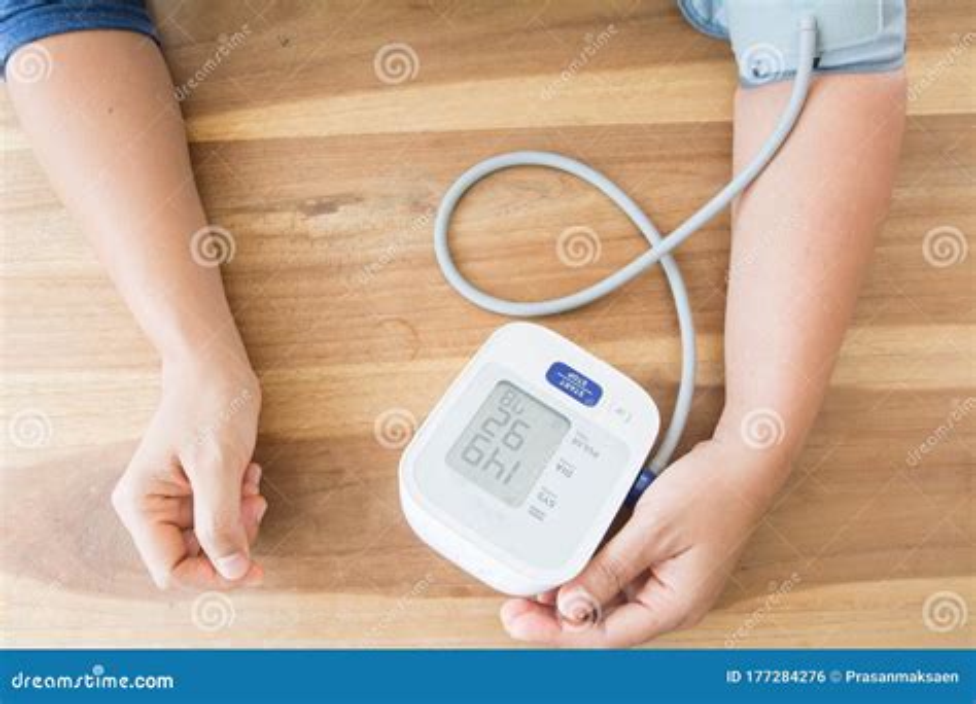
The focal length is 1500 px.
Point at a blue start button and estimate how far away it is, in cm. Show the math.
Location: (573, 383)
Edges: (550, 369), (598, 398)
Size in the image = √((598 - 550)² + (398 - 369)²) = 56 px
Actual size ≈ 2.7 cm
Depth = focal length · actual size / size in the image = 1500 · 2.7 / 56 = 72.3 cm
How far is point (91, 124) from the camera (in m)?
0.746
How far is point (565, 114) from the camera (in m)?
0.803
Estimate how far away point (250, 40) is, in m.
0.809
